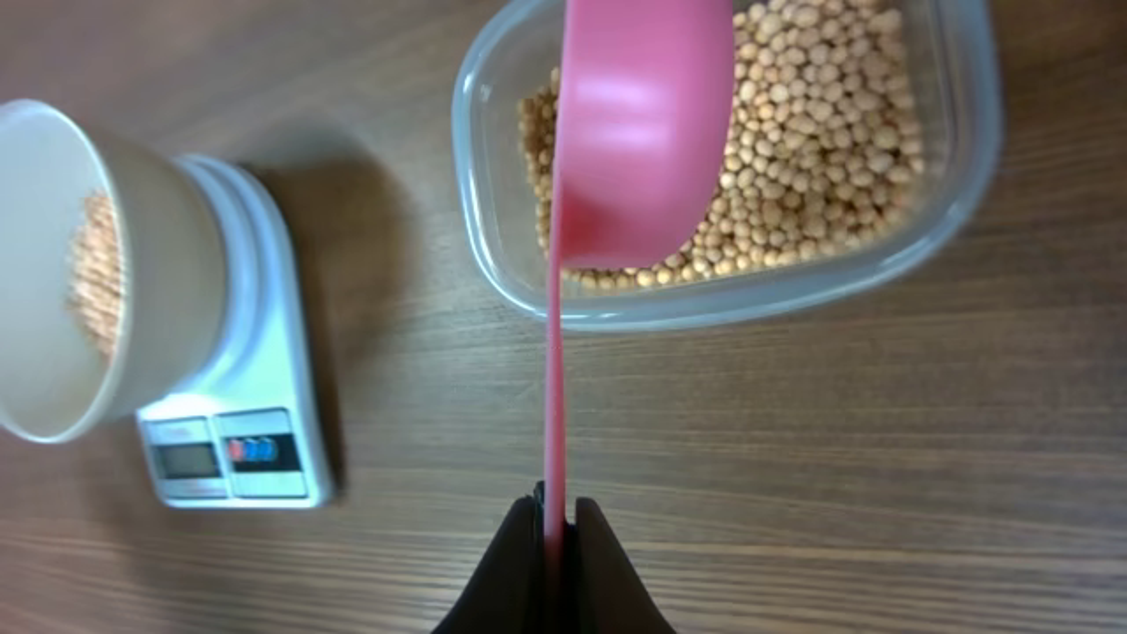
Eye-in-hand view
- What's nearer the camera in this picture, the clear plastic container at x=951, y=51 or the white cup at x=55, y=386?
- the clear plastic container
